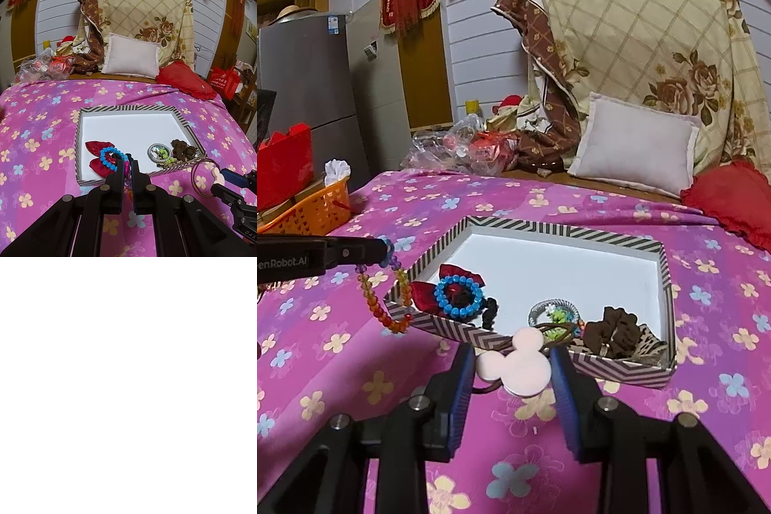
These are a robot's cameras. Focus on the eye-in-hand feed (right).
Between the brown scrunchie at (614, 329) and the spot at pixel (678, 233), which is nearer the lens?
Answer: brown scrunchie at (614, 329)
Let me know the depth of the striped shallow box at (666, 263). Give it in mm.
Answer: 317
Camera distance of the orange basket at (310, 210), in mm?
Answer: 520
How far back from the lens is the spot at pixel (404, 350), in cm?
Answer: 27.7
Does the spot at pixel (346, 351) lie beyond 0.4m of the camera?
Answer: no
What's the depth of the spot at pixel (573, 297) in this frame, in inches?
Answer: 13.0
